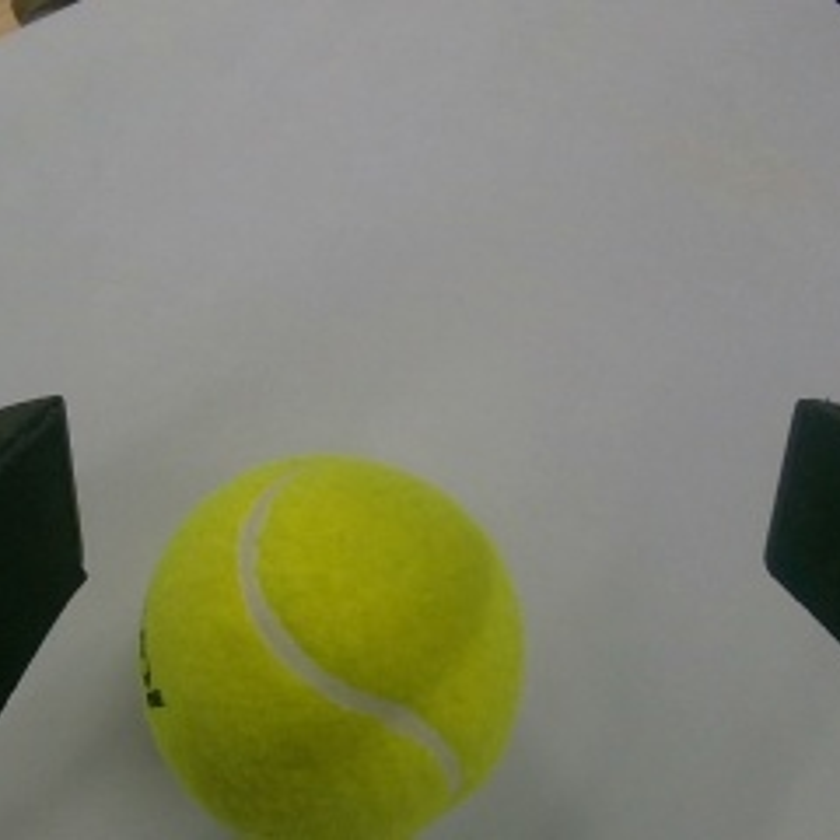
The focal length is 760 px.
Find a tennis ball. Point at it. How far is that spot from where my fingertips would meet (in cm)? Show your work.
Where the fingertips would meet: pixel (411, 433), depth ≈ 11.2 cm
Tennis ball: pixel (334, 624), depth ≈ 10.7 cm
Ahead = object depth − fingertip depth = 10.7 − 11.2 = -0.5 cm
Right of the fingertips ≈ -1.1 cm
Down from the fingertips ≈ 2.7 cm
Total distance = √(ahead² + right² + down²) = √((-0.5)² + (-1.1)² + 2.7²) = 3.0 cm
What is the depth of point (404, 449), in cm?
19.2
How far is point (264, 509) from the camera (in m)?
0.119
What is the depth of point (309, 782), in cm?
10.6
